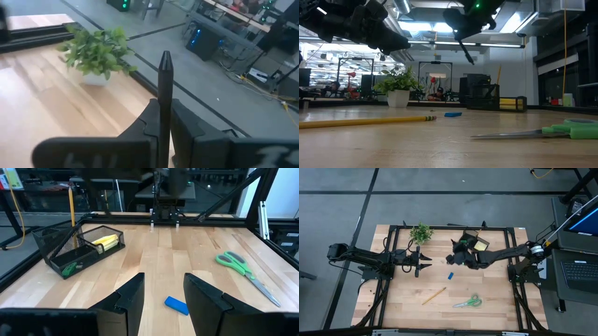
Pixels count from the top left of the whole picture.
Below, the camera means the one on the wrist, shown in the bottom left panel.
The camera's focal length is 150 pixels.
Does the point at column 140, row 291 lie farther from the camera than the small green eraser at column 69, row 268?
no
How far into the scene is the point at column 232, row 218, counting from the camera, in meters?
0.671 meters
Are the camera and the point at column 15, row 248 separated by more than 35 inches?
yes
